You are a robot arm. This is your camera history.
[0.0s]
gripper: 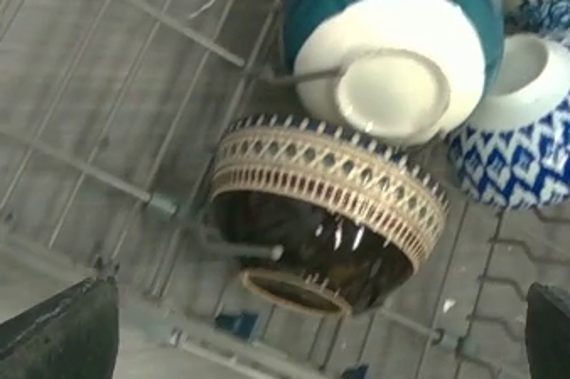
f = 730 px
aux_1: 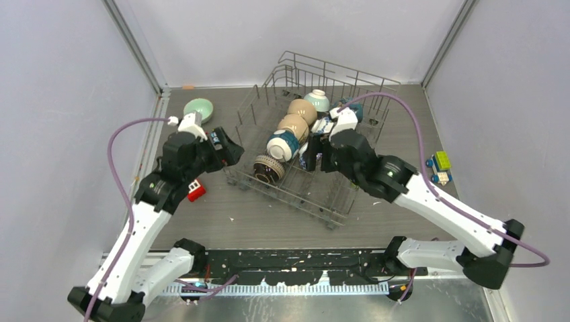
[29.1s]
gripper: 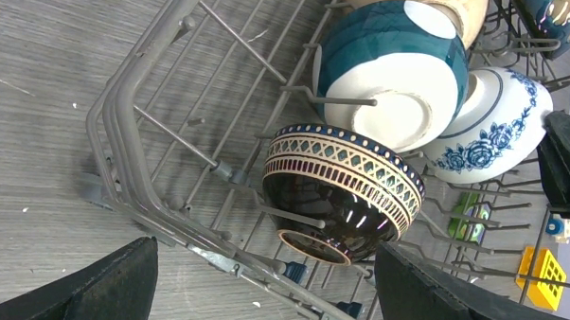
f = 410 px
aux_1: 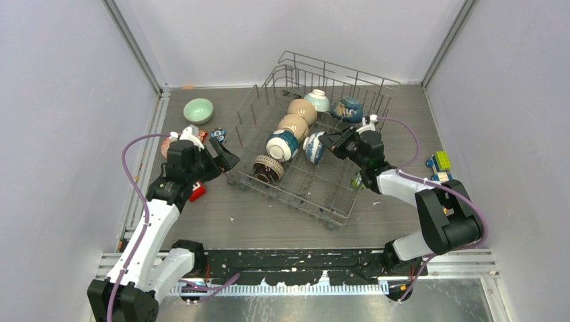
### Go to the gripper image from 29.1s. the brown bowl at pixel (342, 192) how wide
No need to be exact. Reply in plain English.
10 cm wide.

